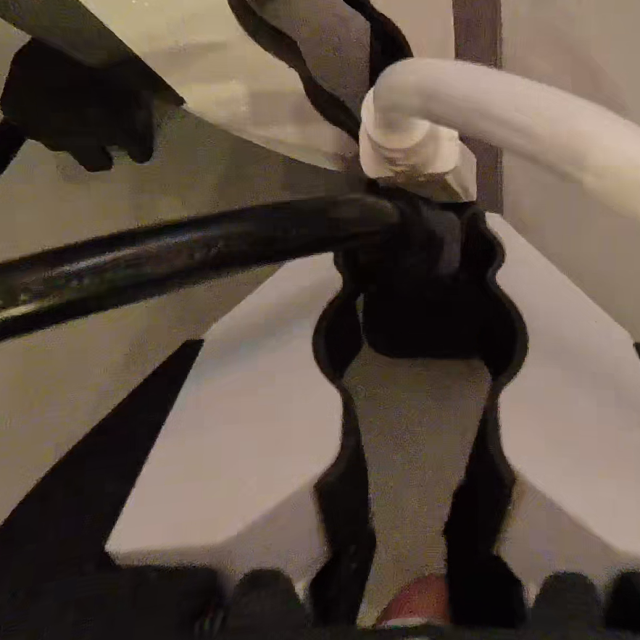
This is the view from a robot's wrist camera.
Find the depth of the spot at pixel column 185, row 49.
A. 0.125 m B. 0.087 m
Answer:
A
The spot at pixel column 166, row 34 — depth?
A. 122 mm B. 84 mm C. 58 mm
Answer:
A
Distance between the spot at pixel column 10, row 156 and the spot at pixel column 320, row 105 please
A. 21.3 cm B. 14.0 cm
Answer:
B
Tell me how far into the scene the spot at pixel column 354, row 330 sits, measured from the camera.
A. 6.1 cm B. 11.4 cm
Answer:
B
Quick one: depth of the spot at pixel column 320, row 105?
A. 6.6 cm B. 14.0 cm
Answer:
B
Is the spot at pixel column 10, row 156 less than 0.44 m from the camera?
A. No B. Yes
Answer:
B
